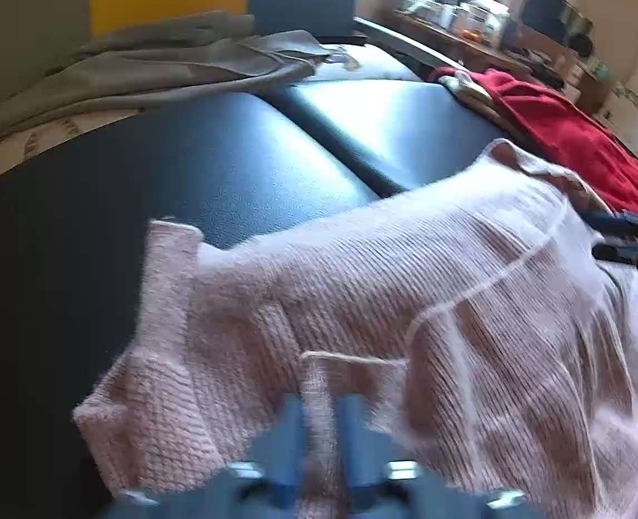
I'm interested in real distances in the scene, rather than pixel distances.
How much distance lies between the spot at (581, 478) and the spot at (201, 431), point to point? 7.1 inches
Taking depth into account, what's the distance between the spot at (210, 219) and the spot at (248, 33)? 27.6 inches
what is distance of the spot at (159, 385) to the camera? 4.2 inches
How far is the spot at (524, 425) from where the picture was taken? 4.8 inches
